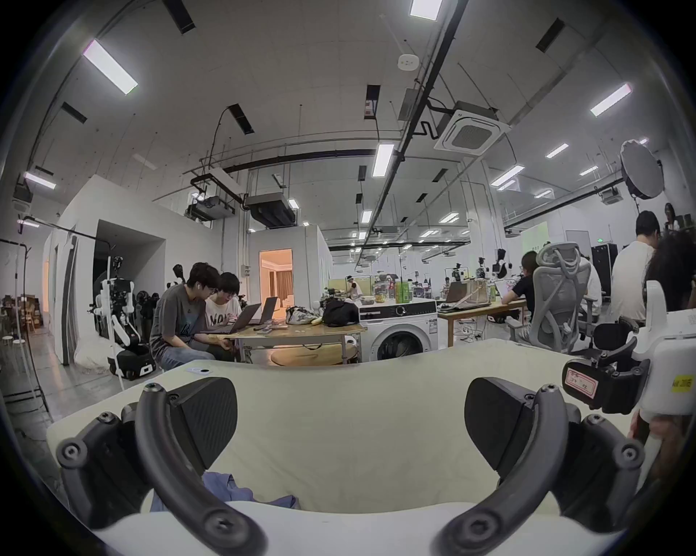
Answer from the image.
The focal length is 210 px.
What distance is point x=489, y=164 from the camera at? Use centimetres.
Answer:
557.3 cm
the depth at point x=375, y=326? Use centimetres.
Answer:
139.6 cm
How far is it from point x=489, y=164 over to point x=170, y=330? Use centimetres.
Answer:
900.4 cm
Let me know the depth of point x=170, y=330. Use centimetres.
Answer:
103.8 cm
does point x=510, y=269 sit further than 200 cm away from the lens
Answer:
Yes
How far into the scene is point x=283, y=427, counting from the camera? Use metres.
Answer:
0.482 m
